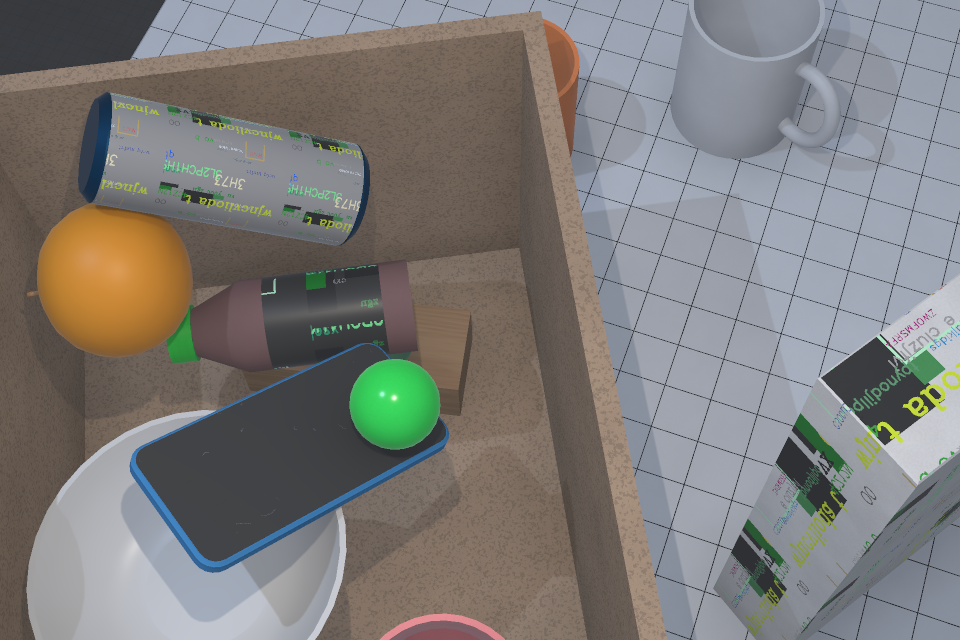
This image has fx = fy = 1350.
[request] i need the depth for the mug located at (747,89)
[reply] 83.2 cm
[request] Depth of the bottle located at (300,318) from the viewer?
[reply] 68.9 cm
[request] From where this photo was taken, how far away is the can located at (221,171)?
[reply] 63.8 cm
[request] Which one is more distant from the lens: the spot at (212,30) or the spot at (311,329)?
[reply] the spot at (212,30)
